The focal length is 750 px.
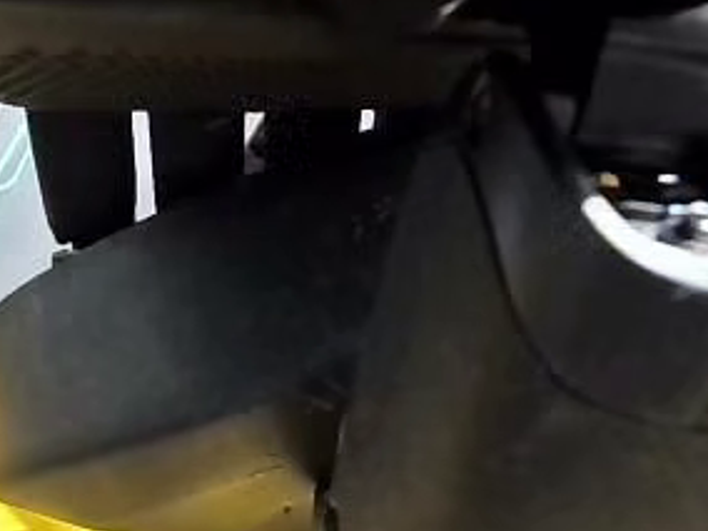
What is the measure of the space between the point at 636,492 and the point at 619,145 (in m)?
0.029

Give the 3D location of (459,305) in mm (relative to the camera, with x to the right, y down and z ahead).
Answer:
(9, 4, 67)

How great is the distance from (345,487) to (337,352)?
15 mm

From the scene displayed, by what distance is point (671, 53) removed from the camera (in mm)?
61

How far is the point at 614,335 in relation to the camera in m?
0.059

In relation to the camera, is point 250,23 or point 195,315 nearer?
point 250,23

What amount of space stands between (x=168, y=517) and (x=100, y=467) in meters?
0.014

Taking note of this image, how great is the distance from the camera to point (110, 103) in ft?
0.261

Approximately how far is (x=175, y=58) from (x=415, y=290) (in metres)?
0.030

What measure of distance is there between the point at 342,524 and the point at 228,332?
2.6 cm

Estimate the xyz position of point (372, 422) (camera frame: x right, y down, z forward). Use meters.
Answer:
(0.002, 0.016, 0.079)

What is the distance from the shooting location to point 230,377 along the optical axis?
8.8 cm

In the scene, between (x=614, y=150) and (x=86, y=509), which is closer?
(x=614, y=150)

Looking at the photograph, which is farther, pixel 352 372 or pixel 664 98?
pixel 352 372

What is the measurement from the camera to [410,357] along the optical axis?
73 millimetres

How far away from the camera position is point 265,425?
0.087 metres

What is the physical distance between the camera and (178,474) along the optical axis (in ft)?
0.315

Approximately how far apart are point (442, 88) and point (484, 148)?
0.033ft

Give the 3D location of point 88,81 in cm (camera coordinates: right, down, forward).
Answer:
(-2.6, -1.8, 7.1)

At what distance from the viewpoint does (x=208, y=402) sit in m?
0.089

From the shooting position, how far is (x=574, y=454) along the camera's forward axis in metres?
0.066
